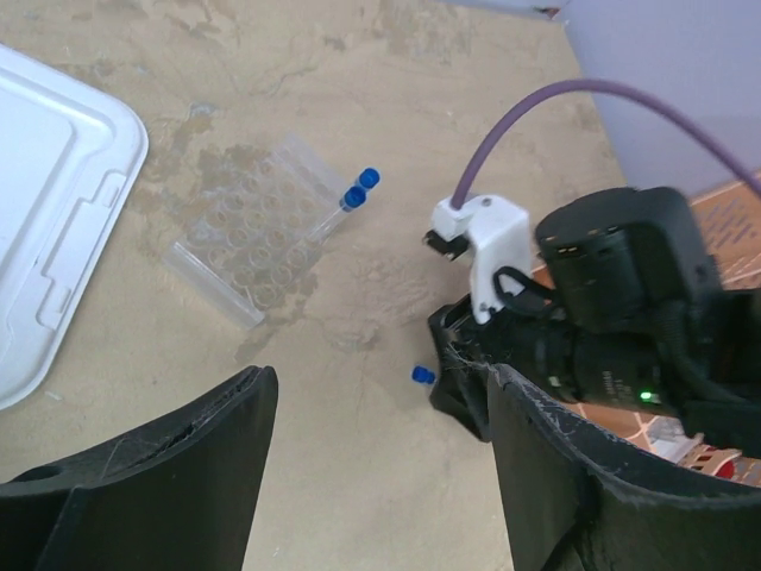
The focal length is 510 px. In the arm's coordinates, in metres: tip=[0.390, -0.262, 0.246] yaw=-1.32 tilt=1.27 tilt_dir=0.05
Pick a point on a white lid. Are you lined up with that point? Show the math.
White lid: pixel (16, 127)
Going straight down, the gripper lands at: (204, 440)
Gap right in the picture ≈ -0.138 m
Gap up in the picture ≈ 0.173 m
Picture right, in the arm's axes = (cos(yaw), sin(yaw)) = (cos(-1.32), sin(-1.32)) = (0.248, -0.969)
Picture up, in the arm's axes = (-sin(yaw), cos(yaw)) = (0.969, 0.248)
Move = gap right * picture right + gap up * picture up = -0.138 * (0.248, -0.969) + 0.173 * (0.969, 0.248) = (0.133, 0.177) m
Target = tip + move = (0.390, -0.262) + (0.133, 0.177) = (0.523, -0.085) m
Length of the move = sqrt(0.133^2 + 0.177^2) = 0.221 m
Lined up (within 0.02 m)? 0.221 >= 0.02, so no
